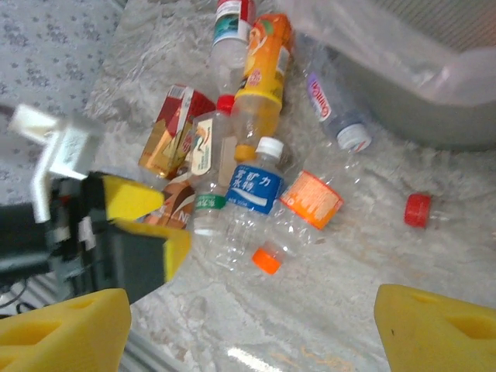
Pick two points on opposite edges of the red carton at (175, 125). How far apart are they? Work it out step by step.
True span ≈ 13.4 cm
Edges: (149, 170), (196, 91)
Span in the image = √((196 − 149)² + (170 − 91)²) = 92 px
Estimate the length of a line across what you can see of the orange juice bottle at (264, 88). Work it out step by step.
True span ≈ 5.4 cm
Edges: (241, 83), (282, 93)
Span in the image = √((282 − 241)² + (93 − 83)²) = 42 px
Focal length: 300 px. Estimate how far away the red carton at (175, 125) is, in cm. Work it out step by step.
Depth = focal length × true span / span in the image = 300 × 13.4 / 92 = 43.7 cm
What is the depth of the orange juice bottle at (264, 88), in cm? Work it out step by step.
Depth = focal length × true span / span in the image = 300 × 5.4 / 42 = 38.6 cm
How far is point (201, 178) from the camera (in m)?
0.39
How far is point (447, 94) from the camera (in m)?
0.14
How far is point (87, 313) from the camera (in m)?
0.07
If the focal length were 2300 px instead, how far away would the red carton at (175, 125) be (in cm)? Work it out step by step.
Depth = focal length × true span / span in the image = 2300 × 13.4 / 92 = 335.0 cm
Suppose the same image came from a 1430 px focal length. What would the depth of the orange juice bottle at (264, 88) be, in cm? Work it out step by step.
Depth = focal length × true span / span in the image = 1430 × 5.4 / 42 = 183.9 cm
